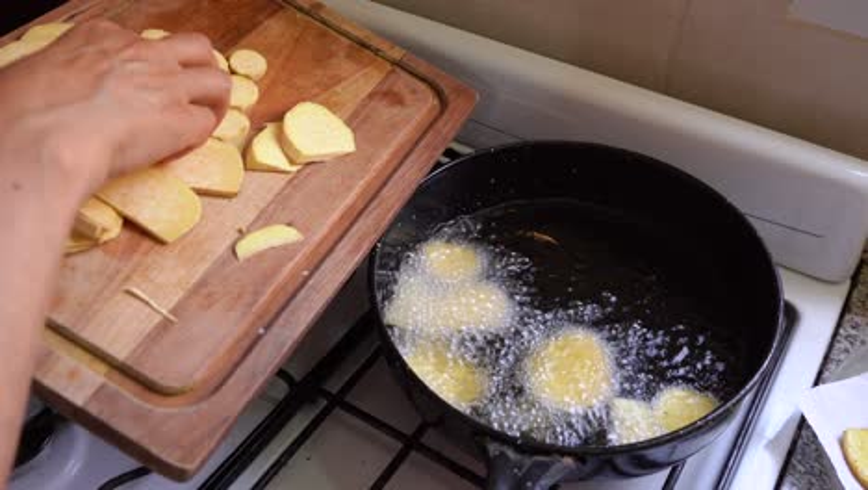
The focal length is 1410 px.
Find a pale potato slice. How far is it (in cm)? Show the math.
Pixel: (154, 203)
Endpoints: (104, 186), (199, 218)
Span in pixels = sqrt((199 - 104)^2 + (218 - 186)^2) = 100 px
Real span: about 6.0 cm
Distance from the camera = focal length * real span / span in pixels = 1410 * 6.0 / 100 = 84.6 cm
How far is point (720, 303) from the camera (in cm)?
90.7
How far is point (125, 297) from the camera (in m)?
0.819
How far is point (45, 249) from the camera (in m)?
0.748
